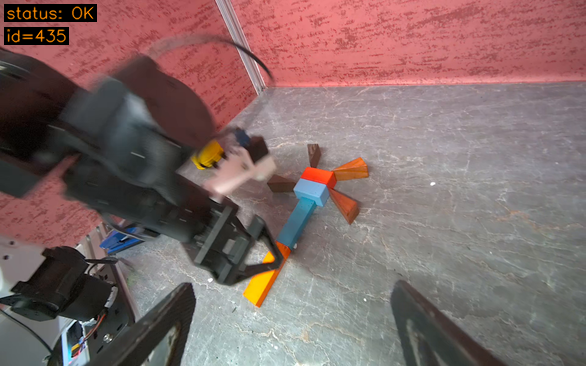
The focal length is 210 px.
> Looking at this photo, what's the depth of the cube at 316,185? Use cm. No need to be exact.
About 38 cm
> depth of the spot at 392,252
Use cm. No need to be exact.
About 28 cm
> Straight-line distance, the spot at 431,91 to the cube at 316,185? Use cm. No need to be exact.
About 36 cm
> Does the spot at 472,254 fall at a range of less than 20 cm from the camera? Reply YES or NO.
NO
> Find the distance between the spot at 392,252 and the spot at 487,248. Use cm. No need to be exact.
About 11 cm
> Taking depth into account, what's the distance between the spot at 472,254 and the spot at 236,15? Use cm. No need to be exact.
About 90 cm
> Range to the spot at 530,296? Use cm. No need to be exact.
About 21 cm
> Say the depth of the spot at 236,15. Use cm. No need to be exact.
About 73 cm
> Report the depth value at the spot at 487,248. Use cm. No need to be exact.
About 25 cm
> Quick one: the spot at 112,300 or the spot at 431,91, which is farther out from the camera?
The spot at 431,91
